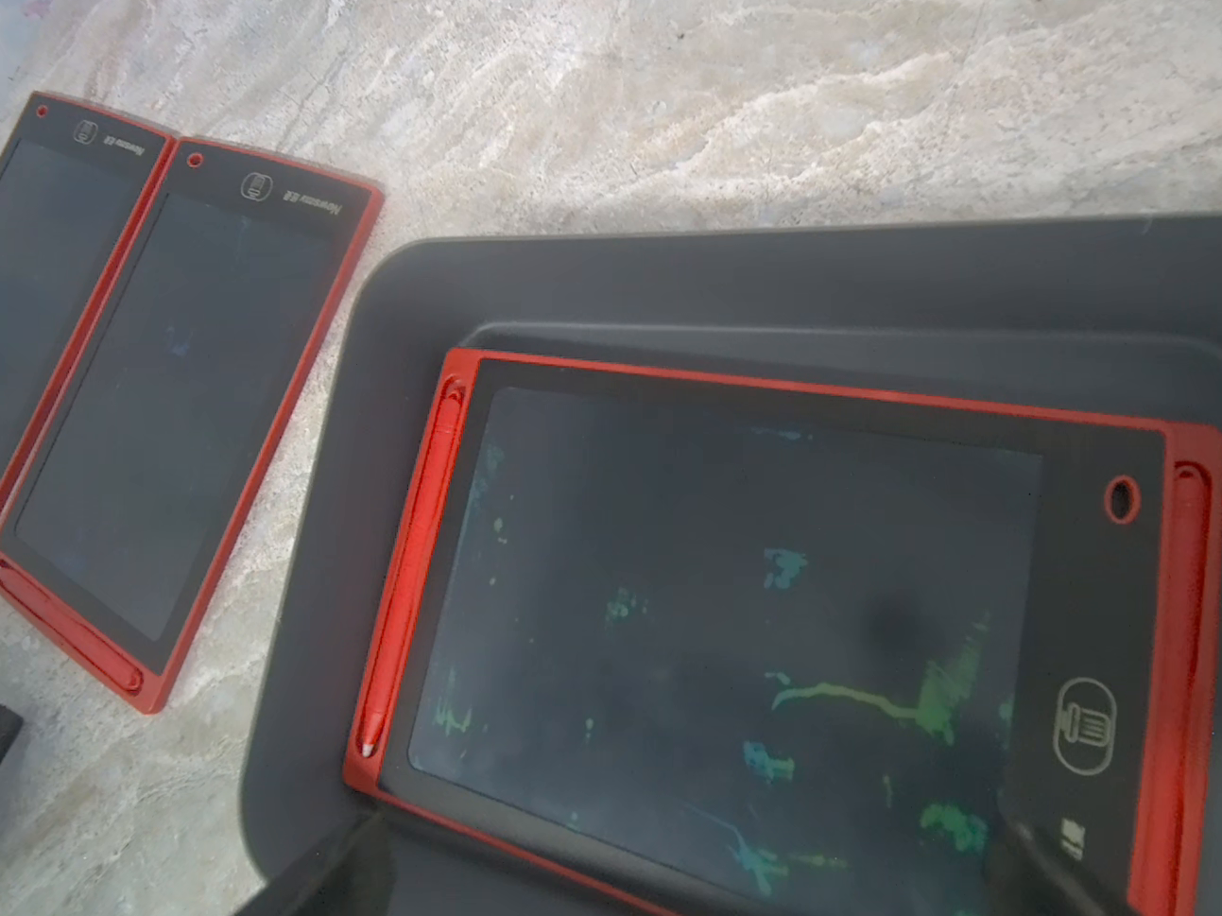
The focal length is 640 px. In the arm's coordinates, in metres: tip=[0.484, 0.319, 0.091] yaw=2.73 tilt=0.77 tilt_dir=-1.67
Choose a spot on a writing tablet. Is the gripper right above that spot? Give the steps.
Writing tablet: pixel (131, 500)
Spot straight below the gripper: (783, 770)
Error right in the picture: about -0.302 m
Error up in the picture: about 0.092 m
Picture right, in the arm's axes = (cos(yaw), sin(yaw)) = (cos(2.73), sin(2.73)) = (-0.916, 0.400)
Picture up, in the arm's axes = (-sin(yaw), cos(yaw)) = (-0.400, -0.916)
Move = error right * picture right + error up * picture up = -0.302 * (-0.916, 0.400) + 0.092 * (-0.400, -0.916) = (0.240, -0.205) m
New position = tip + move = (0.484, 0.319) + (0.240, -0.205) = (0.724, 0.114) m
Length of the move = sqrt(0.240^2 + (-0.205)^2) = 0.316 m
Lined up (within 0.02 m)? 0.316 >= 0.02, so no
